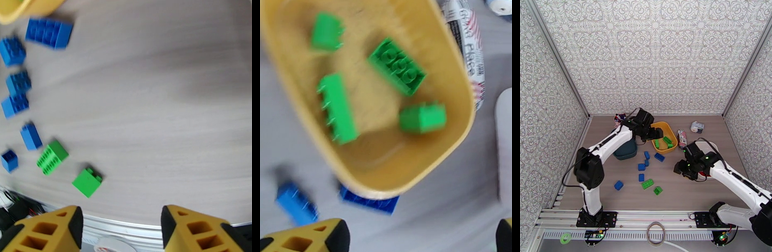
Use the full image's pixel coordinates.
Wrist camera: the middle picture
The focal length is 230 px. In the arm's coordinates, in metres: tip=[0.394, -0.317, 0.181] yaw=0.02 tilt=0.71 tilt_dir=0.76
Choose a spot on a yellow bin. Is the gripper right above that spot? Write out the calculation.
Yellow bin: pixel (462, 123)
Going straight down, the gripper lands at: (350, 184)
Gap right in the picture ≈ 0.128 m
Gap up in the picture ≈ 0.049 m
Picture right, in the arm's axes = (cos(yaw), sin(yaw)) = (cos(0.02), sin(0.02)) = (1.000, 0.020)
Picture up, in the arm's axes = (-sin(yaw), cos(yaw)) = (-0.020, 1.000)
Move = gap right × picture right + gap up × picture up = 0.128 × (1.000, 0.020) + 0.049 × (-0.020, 1.000) = (0.127, 0.052) m
Goal = tip + move = (0.394, -0.317) + (0.127, 0.052) = (0.521, -0.265) m
Distance to move = √(0.127² + 0.052²) = 0.137 m
Lined up (within 0.02 m)? 0.137 ≥ 0.02, so no
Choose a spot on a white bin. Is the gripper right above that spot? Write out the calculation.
White bin: pixel (511, 129)
Going straight down, the gripper lands at: (350, 184)
Gap right in the picture ≈ 0.244 m
Gap up in the picture ≈ 0.042 m
Picture right, in the arm's axes = (cos(yaw), sin(yaw)) = (cos(0.02), sin(0.02)) = (1.000, 0.020)
Picture up, in the arm's axes = (-sin(yaw), cos(yaw)) = (-0.020, 1.000)
Move = gap right × picture right + gap up × picture up = 0.244 × (1.000, 0.020) + 0.042 × (-0.020, 1.000) = (0.243, 0.047) m
Goal = tip + move = (0.394, -0.317) + (0.243, 0.047) = (0.637, -0.270) m
Distance to move = √(0.243² + 0.047²) = 0.248 m
Lined up (within 0.02 m)? 0.248 ≥ 0.02, so no
